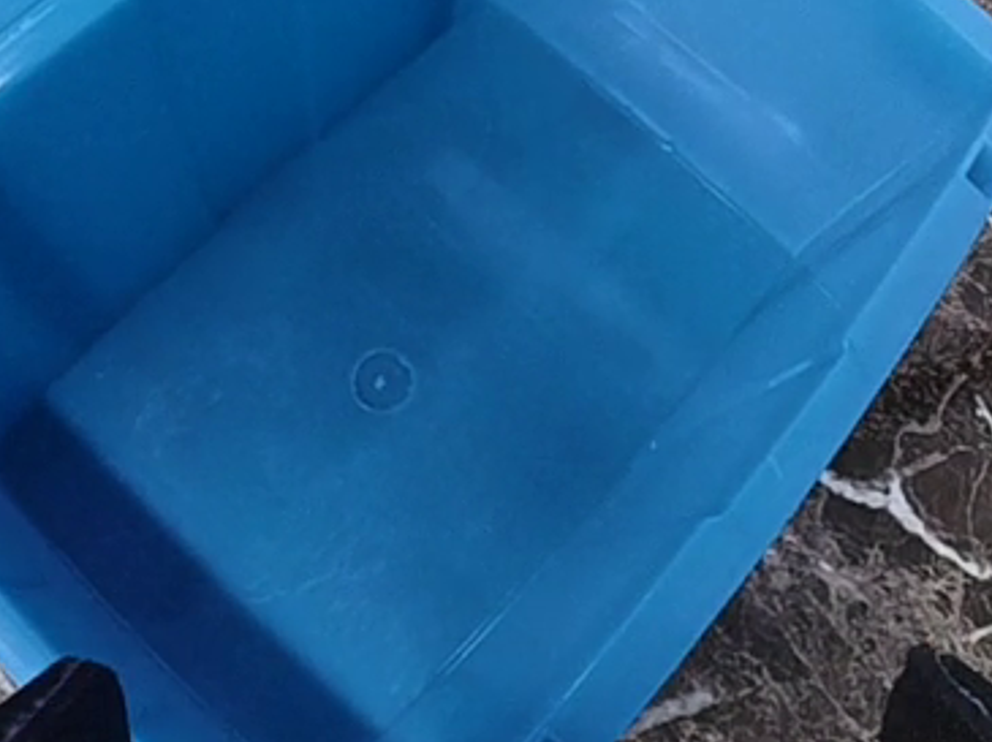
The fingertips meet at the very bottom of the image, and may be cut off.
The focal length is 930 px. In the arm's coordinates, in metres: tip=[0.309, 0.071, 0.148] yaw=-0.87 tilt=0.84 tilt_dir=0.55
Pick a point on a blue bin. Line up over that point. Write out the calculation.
Blue bin: at (343, 330)
Going straight down, the gripper lands at: (417, 659)
Offset right in the picture ≈ -0.022 m
Offset up in the picture ≈ 0.086 m
Picture right, in the arm's axes = (cos(yaw), sin(yaw)) = (cos(-0.87), sin(-0.87)) = (0.645, -0.764)
Picture up, in the arm's axes = (-sin(yaw), cos(yaw)) = (0.764, 0.645)
Move = offset right × picture right + offset up × picture up = -0.022 × (0.645, -0.764) + 0.086 × (0.764, 0.645) = (0.052, 0.072) m
Target = tip + move = (0.309, 0.071) + (0.052, 0.072) = (0.361, 0.143) m
Length of the move = √(0.052² + 0.072²) = 0.089 m
Lined up before the move (within 0.02 m)? 0.089 ≥ 0.02, so no
